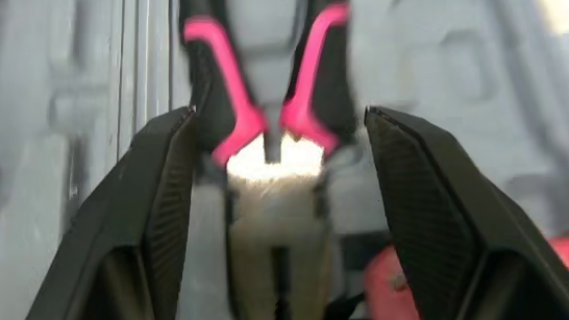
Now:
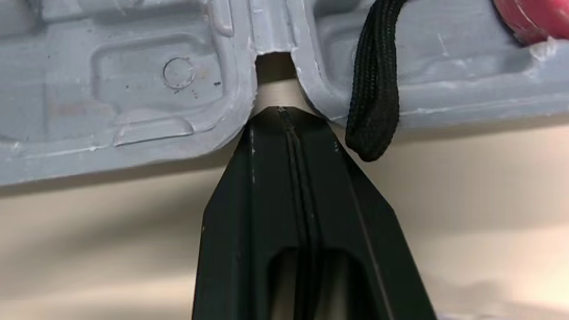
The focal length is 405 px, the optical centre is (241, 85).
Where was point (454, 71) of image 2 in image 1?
out of view
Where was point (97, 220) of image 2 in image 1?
out of view
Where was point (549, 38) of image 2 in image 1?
out of view
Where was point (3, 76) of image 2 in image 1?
out of view
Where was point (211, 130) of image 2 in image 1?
out of view
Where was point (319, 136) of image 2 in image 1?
out of view
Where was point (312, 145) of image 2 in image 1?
out of view
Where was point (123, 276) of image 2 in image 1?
out of view
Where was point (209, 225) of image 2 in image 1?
on the gripper
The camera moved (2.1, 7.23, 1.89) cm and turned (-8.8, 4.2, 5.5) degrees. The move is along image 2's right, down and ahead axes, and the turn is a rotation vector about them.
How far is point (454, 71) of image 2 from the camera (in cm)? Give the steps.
Same point in image 1: out of view, so can't triangulate
Depth ≈ 9.5 cm
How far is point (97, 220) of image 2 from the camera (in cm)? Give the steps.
Same point in image 1: out of view, so can't triangulate
Depth ≈ 10.2 cm
